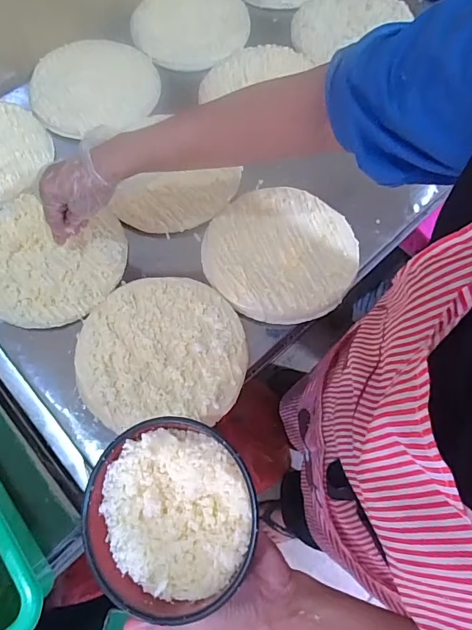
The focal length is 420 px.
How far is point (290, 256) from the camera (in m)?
0.536
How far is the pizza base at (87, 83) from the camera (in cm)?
67.3
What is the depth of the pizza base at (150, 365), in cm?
49.8
